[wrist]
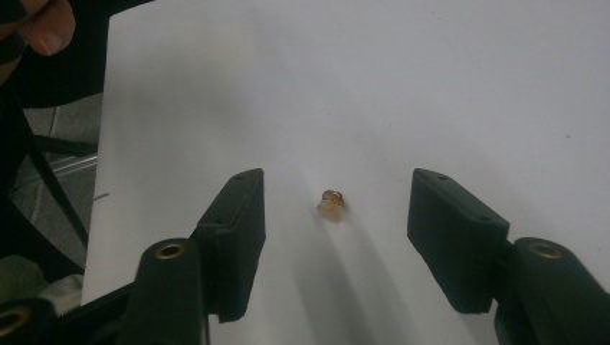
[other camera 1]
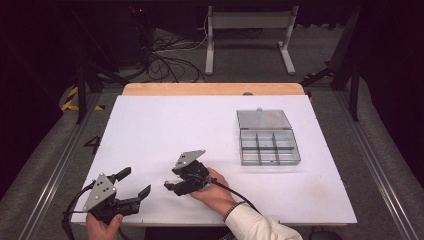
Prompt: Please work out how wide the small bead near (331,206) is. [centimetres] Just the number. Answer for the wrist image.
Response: 1.2

